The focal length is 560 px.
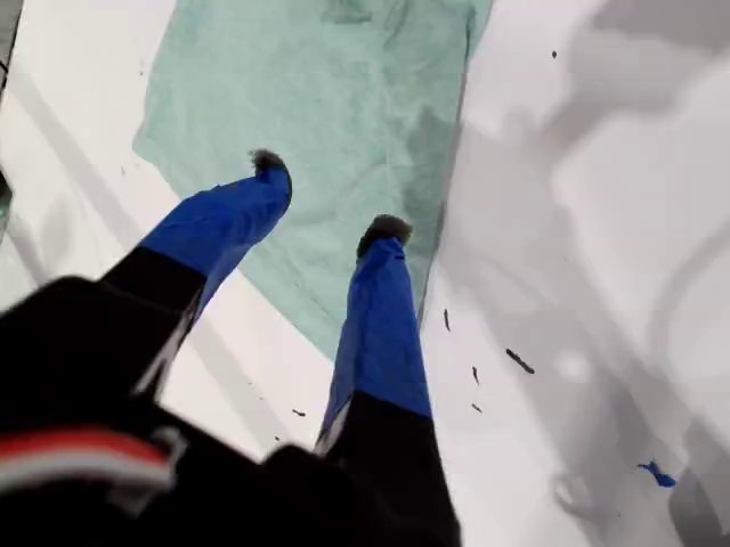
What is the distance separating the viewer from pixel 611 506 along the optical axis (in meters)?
0.250

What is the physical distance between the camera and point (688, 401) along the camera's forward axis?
22.5 cm

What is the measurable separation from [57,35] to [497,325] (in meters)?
0.418

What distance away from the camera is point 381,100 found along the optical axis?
0.904 ft

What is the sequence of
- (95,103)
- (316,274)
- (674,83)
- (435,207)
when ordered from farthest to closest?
(95,103) > (316,274) > (435,207) > (674,83)

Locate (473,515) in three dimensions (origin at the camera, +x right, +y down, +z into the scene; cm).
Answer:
(5.8, 12.5, 29.1)

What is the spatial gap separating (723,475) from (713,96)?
0.146 m

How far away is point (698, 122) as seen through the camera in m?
0.207

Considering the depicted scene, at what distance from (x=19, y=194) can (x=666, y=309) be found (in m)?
0.558

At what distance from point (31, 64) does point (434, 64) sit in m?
0.401

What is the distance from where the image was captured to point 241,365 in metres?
0.391

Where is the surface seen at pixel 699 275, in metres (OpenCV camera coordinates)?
(0.129, 0.001, 0.215)

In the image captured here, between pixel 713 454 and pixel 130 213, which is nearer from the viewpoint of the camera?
pixel 713 454

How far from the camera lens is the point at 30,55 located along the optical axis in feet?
1.591

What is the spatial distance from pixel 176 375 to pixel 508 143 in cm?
31.8

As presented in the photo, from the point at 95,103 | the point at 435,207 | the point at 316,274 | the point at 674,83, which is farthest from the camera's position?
the point at 95,103

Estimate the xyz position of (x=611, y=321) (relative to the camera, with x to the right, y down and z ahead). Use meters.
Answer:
(0.105, 0.020, 0.236)

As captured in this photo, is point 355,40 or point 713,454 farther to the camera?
point 355,40

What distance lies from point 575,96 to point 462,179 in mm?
59

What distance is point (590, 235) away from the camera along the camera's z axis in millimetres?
234

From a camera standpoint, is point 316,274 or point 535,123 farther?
point 316,274

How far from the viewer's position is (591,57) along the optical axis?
0.222 m

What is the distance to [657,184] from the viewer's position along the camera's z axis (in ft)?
0.713
